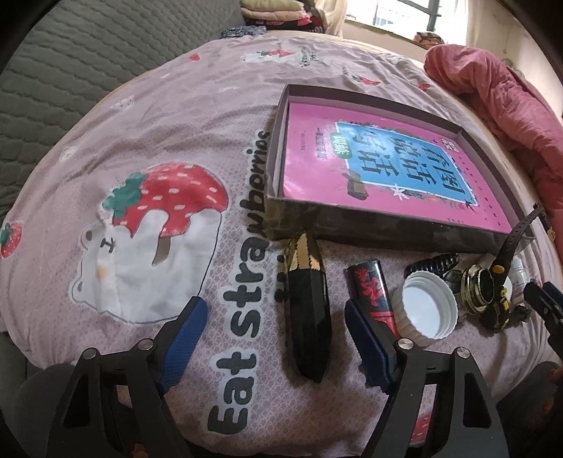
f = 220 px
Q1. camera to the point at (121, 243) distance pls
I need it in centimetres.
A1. 13.3 cm

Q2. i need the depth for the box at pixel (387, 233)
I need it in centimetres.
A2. 13.2 cm

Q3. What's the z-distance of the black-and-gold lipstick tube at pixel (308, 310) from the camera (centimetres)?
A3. 10.8 cm

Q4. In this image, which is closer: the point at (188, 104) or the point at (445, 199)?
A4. The point at (445, 199)

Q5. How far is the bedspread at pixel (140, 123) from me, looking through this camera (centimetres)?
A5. 22.4 cm

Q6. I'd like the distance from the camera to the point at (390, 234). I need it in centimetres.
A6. 13.3 cm

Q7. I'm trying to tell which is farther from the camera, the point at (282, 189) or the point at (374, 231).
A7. The point at (282, 189)

